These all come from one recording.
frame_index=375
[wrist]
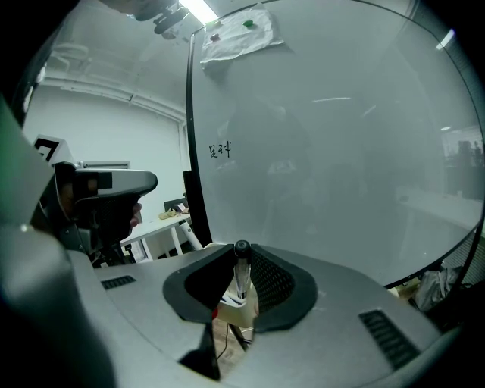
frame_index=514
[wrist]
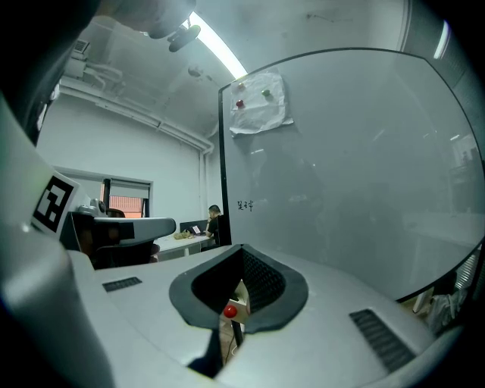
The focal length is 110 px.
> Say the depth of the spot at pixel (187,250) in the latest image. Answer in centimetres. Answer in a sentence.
I'd say 151.6 centimeters.
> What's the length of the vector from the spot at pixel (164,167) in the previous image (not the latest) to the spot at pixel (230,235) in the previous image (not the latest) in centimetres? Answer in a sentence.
It comes to 246.4 centimeters.
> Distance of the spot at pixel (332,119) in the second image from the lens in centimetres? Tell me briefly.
About 21.8 centimeters.
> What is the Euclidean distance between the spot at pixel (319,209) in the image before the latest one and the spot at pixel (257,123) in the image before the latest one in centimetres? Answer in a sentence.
I'd say 16.8 centimeters.
